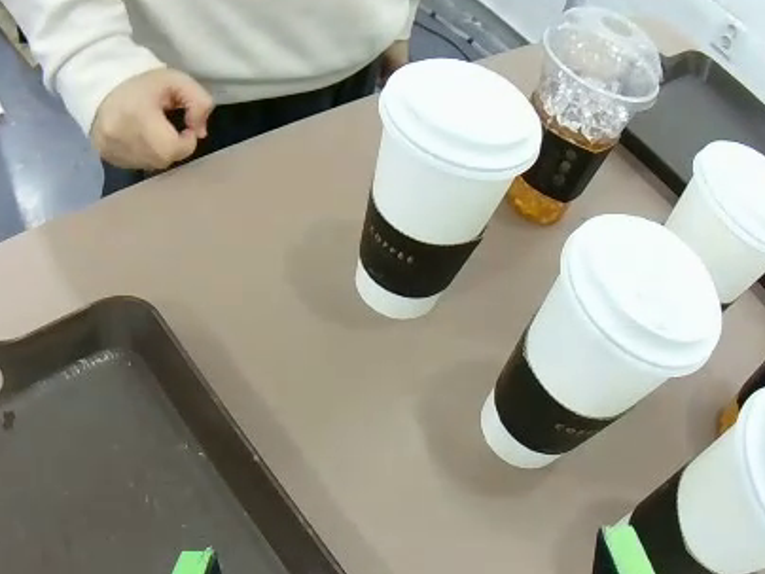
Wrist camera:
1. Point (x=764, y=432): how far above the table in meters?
Approximately 0.164 m
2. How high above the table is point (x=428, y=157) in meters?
Approximately 0.153 m
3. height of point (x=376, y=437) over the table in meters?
Approximately 0.000 m
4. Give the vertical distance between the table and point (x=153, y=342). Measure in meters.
Approximately 0.020 m
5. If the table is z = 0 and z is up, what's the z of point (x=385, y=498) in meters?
Approximately 0.000 m
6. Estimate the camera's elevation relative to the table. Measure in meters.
Approximately 0.376 m
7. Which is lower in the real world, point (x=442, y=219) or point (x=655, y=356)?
Point (x=442, y=219)
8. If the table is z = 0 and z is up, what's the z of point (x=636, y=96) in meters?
Approximately 0.145 m
